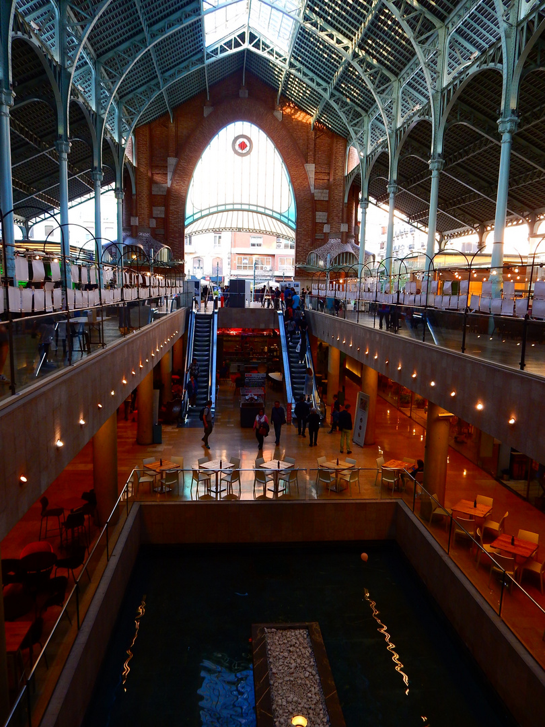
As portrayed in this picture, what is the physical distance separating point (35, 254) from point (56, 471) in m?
3.54

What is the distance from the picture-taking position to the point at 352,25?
925 inches

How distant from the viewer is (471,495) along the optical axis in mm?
12789

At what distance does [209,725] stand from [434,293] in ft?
31.9

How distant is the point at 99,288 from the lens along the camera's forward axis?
995 centimetres

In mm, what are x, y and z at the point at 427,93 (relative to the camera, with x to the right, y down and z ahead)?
(6945, -12097, 22703)

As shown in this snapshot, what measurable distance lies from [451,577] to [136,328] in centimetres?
801

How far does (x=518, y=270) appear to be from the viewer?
901cm

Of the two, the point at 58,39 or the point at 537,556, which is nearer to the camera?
the point at 537,556

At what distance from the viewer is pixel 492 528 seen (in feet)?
32.8

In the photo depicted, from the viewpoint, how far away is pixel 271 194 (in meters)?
42.4

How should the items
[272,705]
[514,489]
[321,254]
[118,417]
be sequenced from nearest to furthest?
1. [272,705]
2. [514,489]
3. [118,417]
4. [321,254]

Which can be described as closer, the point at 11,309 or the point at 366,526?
the point at 11,309

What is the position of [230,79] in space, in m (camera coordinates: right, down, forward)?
(-3.04, -20.54, 36.62)

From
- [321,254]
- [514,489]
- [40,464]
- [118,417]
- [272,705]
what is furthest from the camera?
[321,254]

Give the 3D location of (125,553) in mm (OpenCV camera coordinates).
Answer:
(-2843, 3676, 9805)

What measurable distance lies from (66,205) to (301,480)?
12748 millimetres

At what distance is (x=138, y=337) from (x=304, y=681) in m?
7.27

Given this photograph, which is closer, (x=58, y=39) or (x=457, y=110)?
(x=58, y=39)

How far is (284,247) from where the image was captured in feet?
239

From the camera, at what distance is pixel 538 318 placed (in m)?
7.79

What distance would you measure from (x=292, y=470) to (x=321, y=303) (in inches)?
465

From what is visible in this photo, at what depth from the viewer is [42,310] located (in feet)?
22.7
